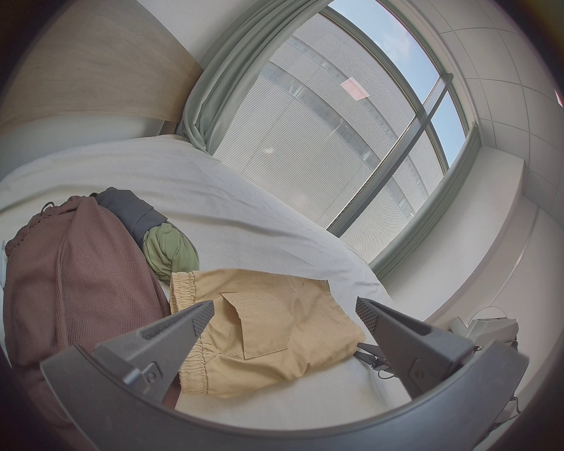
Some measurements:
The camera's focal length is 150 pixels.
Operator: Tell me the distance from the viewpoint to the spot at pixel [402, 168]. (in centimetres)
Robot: 122 centimetres
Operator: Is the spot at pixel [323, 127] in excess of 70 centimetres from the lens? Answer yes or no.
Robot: Yes
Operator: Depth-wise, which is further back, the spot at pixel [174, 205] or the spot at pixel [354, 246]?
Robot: The spot at pixel [354, 246]
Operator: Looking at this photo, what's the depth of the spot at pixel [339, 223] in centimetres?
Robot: 145 centimetres
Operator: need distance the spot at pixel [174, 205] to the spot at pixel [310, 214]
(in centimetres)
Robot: 123 centimetres
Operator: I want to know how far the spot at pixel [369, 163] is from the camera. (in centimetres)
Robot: 127 centimetres
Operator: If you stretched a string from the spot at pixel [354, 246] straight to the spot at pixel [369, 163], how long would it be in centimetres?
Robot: 88 centimetres
